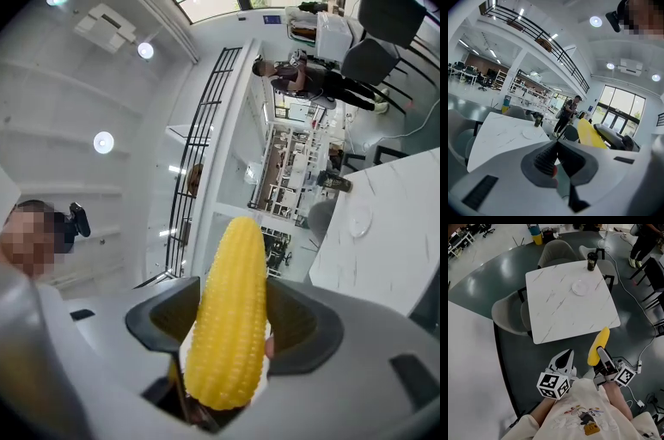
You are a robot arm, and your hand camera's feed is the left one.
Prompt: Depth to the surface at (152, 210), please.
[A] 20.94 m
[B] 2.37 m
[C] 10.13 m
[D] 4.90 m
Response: [D] 4.90 m

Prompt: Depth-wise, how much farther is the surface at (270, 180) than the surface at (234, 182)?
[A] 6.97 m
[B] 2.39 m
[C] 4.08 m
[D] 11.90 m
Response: [B] 2.39 m

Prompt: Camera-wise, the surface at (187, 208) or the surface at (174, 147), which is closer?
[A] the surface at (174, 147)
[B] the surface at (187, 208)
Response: [B] the surface at (187, 208)

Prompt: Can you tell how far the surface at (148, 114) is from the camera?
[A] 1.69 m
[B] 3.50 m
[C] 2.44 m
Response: [B] 3.50 m

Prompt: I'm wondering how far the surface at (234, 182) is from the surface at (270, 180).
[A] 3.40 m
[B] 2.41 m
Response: [A] 3.40 m

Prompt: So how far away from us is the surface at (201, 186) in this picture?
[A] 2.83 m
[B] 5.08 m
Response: [A] 2.83 m

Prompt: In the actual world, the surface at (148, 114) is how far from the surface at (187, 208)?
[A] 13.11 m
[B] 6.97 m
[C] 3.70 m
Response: [C] 3.70 m

